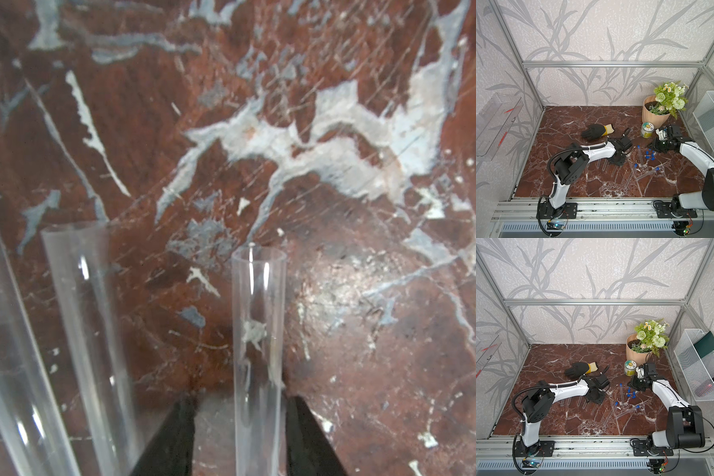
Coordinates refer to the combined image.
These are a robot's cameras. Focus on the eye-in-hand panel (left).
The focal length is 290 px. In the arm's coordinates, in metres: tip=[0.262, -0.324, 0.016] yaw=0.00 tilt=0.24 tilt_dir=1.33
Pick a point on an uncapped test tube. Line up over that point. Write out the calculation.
Uncapped test tube: at (258, 351)
Going straight down, the gripper lands at: (238, 402)
Gap right in the picture ≈ 0.007 m
Gap up in the picture ≈ 0.019 m
Picture right, in the arm's axes = (cos(yaw), sin(yaw)) = (cos(0.00), sin(0.00)) = (1.000, 0.000)
Picture up, in the arm's axes = (-sin(yaw), cos(yaw)) = (0.000, 1.000)
Move = gap right × picture right + gap up × picture up = 0.007 × (1.000, 0.000) + 0.019 × (0.000, 1.000) = (0.007, 0.019) m
Goal = tip + move = (0.262, -0.324) + (0.007, 0.019) = (0.269, -0.305) m
Length of the move = √(0.007² + 0.019²) = 0.02025 m
Lined up before the move (within 0.02 m)? 0.02025 ≥ 0.02, so no
